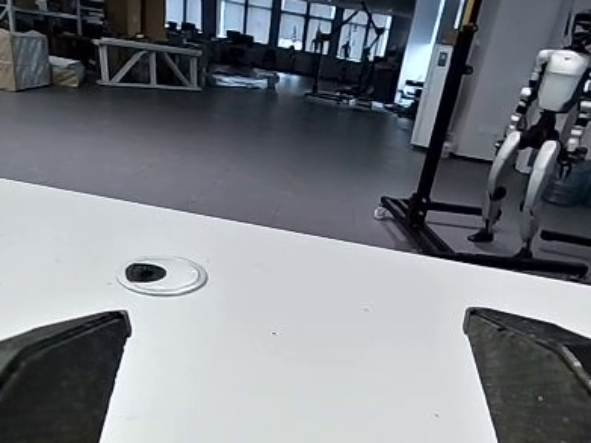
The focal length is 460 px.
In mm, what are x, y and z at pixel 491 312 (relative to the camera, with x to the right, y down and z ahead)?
(41, 19, 95)

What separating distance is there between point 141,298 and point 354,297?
14.7 centimetres

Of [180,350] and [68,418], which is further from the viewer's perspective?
[180,350]

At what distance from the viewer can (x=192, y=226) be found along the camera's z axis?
0.408 m

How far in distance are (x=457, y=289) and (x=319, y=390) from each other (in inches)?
7.21

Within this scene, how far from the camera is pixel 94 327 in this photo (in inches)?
3.27

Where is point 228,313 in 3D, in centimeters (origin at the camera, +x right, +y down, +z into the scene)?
(-4.2, 5.8, 28.3)

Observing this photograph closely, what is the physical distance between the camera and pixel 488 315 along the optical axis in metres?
0.093

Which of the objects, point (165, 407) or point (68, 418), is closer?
point (68, 418)

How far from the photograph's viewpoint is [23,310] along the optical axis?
255 millimetres

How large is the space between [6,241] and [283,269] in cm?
20.2

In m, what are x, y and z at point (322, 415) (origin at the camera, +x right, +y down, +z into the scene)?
(0.013, 0.092, 0.208)

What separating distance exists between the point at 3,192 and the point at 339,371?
35.3 cm

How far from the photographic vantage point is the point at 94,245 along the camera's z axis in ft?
1.132

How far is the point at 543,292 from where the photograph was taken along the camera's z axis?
0.380 metres

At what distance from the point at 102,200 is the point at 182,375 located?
26.6 centimetres

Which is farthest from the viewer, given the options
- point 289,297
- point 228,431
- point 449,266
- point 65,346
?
point 449,266

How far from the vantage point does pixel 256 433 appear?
0.630 ft

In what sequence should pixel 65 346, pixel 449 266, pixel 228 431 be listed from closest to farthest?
1. pixel 65 346
2. pixel 228 431
3. pixel 449 266

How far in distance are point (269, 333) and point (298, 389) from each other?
5.1 cm

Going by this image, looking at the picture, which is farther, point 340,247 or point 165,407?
point 340,247

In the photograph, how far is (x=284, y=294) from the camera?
1.038 feet

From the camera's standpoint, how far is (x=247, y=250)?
1.234ft
